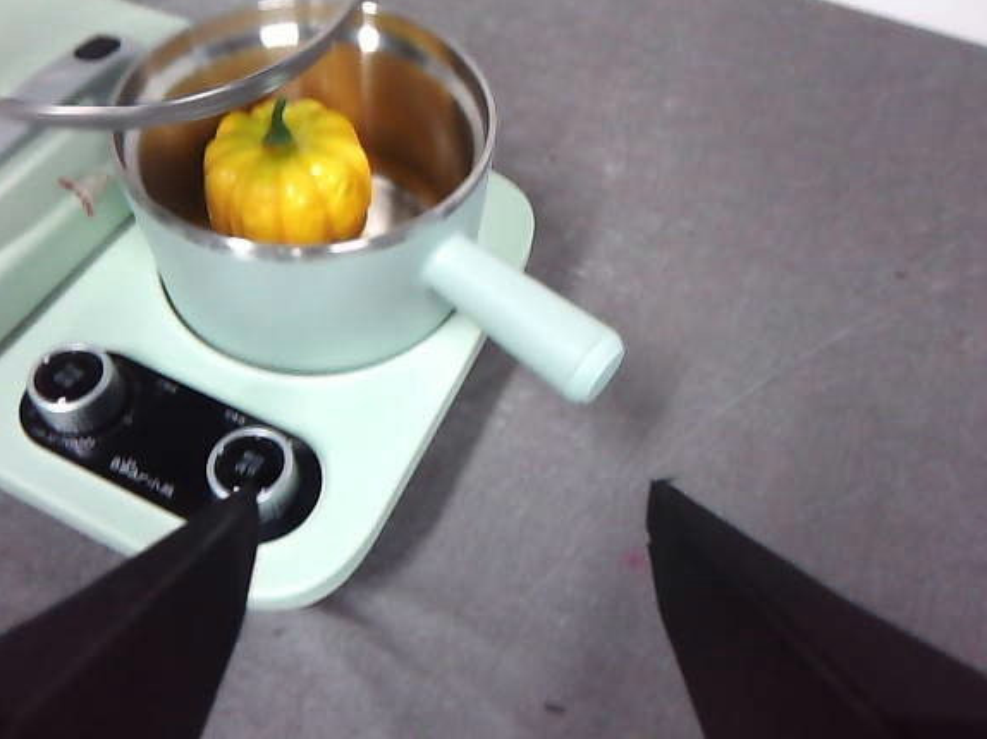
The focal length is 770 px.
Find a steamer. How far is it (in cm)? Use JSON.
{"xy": [315, 301], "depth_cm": 30.1}
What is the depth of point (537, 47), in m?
0.588
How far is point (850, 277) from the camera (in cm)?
47.3
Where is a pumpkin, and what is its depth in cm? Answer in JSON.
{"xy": [288, 174], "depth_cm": 34.8}
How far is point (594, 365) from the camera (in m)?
0.280
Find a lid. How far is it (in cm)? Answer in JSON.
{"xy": [128, 18], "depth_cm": 43.8}
